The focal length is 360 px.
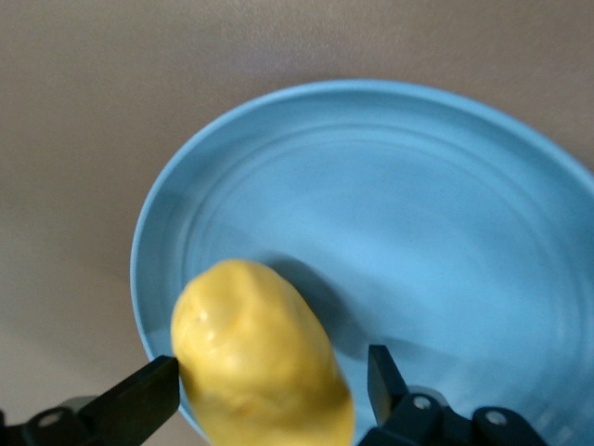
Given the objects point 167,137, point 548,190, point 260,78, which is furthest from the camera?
point 167,137

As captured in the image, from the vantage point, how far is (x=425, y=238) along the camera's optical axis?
0.136 meters

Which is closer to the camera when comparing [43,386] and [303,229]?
[303,229]

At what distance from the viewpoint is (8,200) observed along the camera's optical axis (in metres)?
0.215

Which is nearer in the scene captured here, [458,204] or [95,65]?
[458,204]

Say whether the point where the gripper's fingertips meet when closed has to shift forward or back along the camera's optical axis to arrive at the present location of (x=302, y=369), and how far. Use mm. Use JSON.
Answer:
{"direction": "back", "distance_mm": 34}

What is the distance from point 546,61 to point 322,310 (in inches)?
4.79

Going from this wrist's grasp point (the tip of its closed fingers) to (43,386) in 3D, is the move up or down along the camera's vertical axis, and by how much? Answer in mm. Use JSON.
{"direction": "down", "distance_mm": 63}

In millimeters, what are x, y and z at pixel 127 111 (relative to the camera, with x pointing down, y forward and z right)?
(-53, 168, -81)

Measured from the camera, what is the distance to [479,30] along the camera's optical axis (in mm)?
115

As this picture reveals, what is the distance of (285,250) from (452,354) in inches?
3.22

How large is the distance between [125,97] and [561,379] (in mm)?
216

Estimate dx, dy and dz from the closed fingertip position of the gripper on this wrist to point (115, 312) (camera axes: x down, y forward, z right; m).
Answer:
(-0.007, 0.052, -0.100)

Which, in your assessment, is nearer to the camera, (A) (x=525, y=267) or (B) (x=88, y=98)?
(A) (x=525, y=267)

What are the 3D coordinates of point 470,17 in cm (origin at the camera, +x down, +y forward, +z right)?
(-6.7, 11.5, 5.5)

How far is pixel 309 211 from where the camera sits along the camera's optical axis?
14.6cm

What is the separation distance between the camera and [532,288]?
0.422 feet

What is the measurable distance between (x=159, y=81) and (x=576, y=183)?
6.37 inches

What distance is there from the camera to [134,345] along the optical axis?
8.63 inches

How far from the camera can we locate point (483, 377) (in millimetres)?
146

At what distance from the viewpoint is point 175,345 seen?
0.137 m

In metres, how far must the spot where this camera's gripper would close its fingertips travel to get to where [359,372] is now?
0.039

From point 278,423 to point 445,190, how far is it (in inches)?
4.03

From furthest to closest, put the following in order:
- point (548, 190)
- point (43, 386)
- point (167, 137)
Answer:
point (43, 386), point (167, 137), point (548, 190)

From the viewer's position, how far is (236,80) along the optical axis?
0.146 m

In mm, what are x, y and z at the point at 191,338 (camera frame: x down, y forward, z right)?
(41, 130, -39)

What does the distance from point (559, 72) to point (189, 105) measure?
13.7cm
